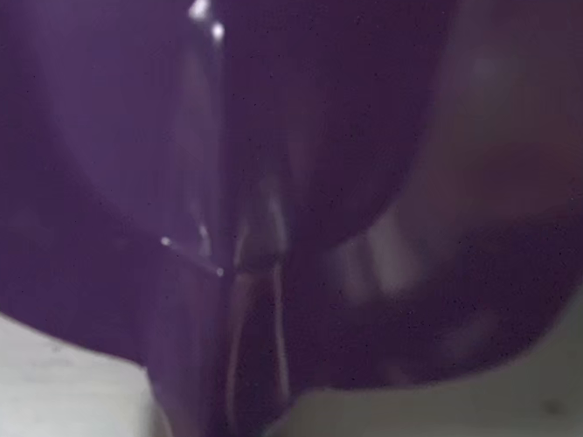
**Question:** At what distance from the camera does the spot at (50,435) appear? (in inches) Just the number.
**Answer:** 3.6

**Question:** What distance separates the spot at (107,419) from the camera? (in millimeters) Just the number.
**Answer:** 90

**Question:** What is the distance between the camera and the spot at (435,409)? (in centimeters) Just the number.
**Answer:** 8.7

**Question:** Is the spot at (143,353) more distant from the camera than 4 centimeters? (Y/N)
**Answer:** Y

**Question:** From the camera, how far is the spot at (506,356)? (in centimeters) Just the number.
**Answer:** 8.2

